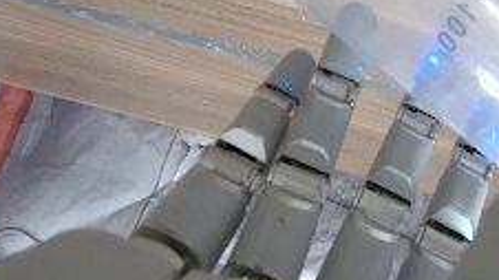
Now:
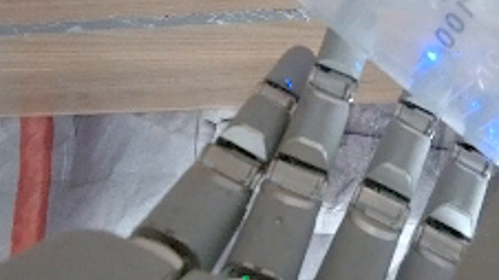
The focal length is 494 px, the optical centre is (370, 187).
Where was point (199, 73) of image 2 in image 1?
[187, 93]
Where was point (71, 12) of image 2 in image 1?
out of view
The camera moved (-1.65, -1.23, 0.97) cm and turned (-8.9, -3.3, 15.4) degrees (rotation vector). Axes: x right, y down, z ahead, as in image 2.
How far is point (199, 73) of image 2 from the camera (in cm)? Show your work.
In image 1: (187, 93)
Lens distortion: small, but non-square pixels can throw off triangulation
Depth ≈ 46.0 cm
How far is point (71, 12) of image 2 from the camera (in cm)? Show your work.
In image 1: out of view, so can't triangulate
Depth ≈ 32.7 cm
